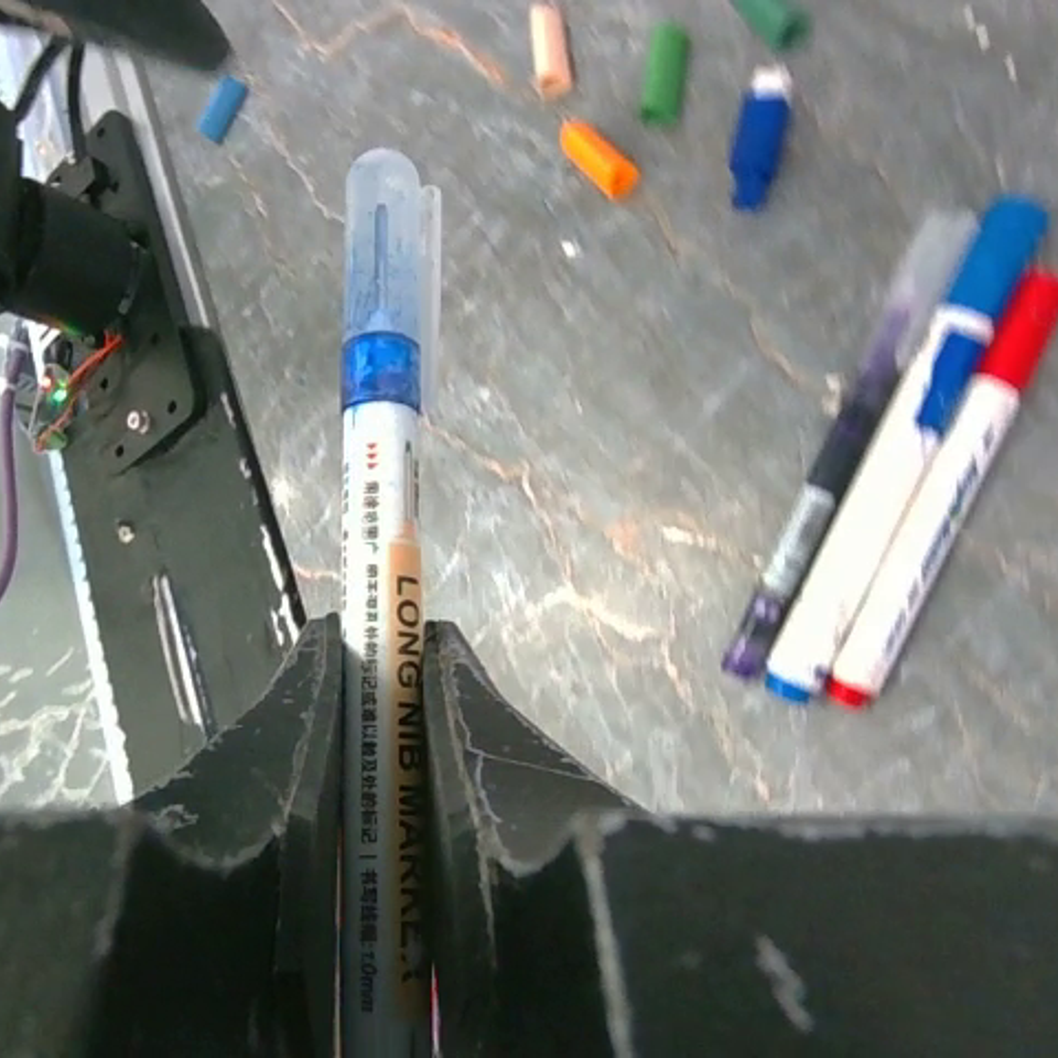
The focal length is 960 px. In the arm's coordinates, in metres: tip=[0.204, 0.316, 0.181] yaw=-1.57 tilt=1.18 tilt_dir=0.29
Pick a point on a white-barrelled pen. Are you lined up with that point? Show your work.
White-barrelled pen: pixel (384, 508)
Where the gripper would land if lowered straight down: (713, 683)
Error right in the image ≈ 0.012 m, after correcting for the viewing angle (in raw pixels, the point is left of the landing spot)
Error up in the image ≈ 0.016 m
Image right, in the arm's axes = (cos(yaw), sin(yaw)) = (cos(-1.57), sin(-1.57)) = (0.001, -1.000)
Image up, in the arm's axes = (-sin(yaw), cos(yaw)) = (1.000, 0.001)
Move = error right × image right + error up × image up = 0.012 × (0.001, -1.000) + 0.016 × (1.000, 0.001) = (0.016, -0.012) m
Goal = tip + move = (0.204, 0.316) + (0.016, -0.012) = (0.220, 0.304) m
Length of the move = √(0.016² + (-0.012)²) = 0.02000 m
Lined up (within 0.02 m)? 0.02000 ≥ 0.02, so no
